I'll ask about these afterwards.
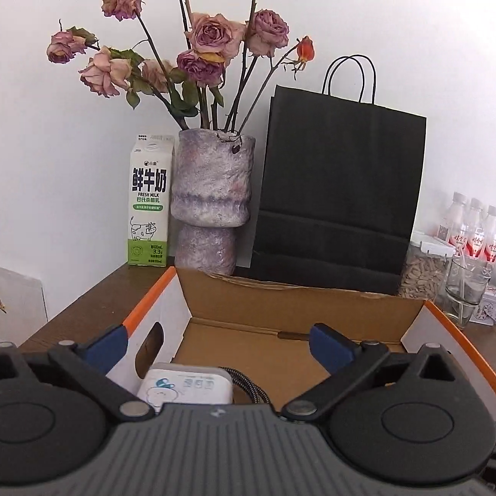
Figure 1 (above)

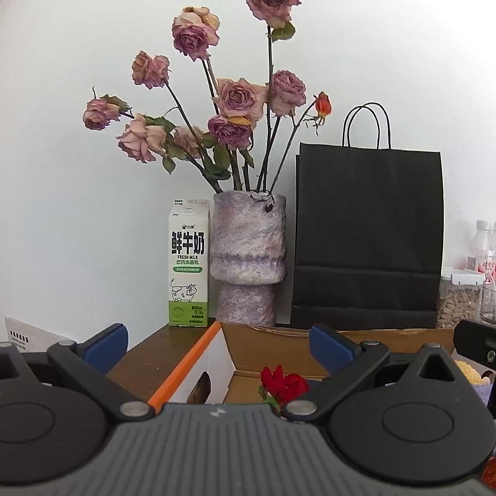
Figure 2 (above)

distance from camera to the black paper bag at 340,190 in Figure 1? Its depth is about 0.393 metres.
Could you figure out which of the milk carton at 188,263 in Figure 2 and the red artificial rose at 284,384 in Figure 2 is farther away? The milk carton sits farther back.
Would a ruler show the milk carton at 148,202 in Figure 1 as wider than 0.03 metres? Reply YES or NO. YES.
